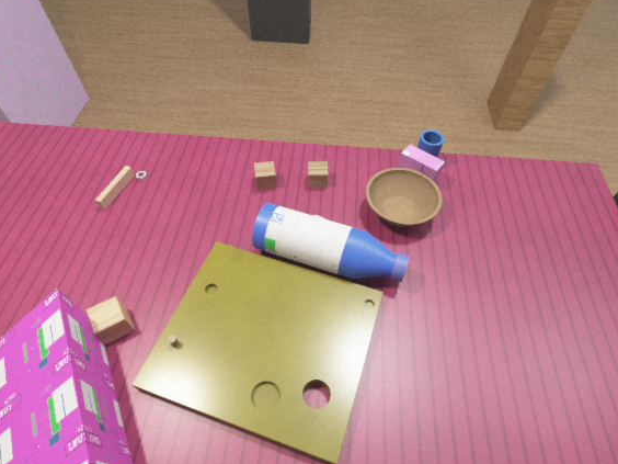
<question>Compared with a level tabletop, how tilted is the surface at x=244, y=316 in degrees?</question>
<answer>0</answer>
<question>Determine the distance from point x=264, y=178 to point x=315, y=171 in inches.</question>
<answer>2.6</answer>
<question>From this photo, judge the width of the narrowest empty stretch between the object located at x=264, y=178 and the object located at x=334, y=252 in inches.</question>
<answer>2.3</answer>
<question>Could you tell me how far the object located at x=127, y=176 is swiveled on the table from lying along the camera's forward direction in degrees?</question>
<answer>19</answer>
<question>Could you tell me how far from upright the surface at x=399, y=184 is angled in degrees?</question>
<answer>46</answer>
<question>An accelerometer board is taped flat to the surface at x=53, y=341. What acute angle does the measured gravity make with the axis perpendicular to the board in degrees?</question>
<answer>29</answer>
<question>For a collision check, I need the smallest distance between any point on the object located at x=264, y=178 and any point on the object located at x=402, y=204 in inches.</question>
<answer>4.7</answer>
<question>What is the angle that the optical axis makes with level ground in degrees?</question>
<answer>53</answer>
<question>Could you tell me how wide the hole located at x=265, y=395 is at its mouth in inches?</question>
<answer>1.1</answer>
